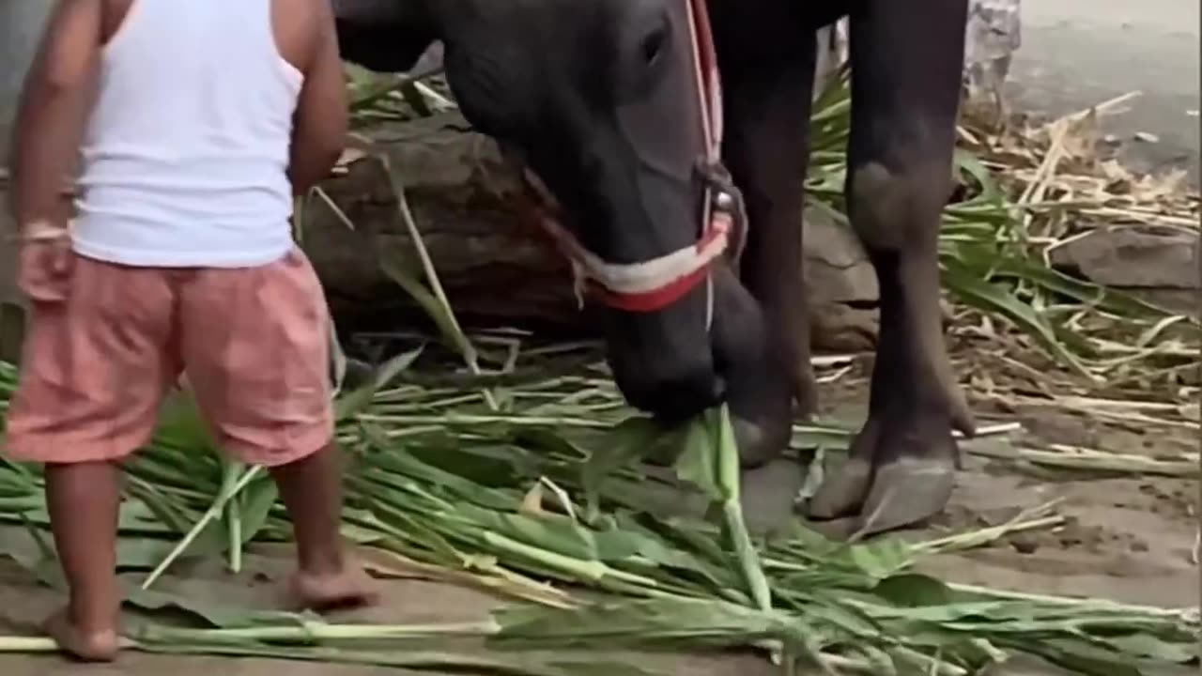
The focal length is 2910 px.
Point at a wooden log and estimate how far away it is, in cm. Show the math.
Position in the image: (498, 242)
Edges: (305, 213), (872, 299)
Apparent span = √((872 - 305)² + (299 - 213)²) = 573 px
Real span ≈ 80.0 cm
Distance from the camera = focal length × real span / apparent span = 2910 × 80.0 / 573 = 406.3 cm
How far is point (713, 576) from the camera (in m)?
3.162
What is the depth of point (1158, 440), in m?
3.781
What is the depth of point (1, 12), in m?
3.814
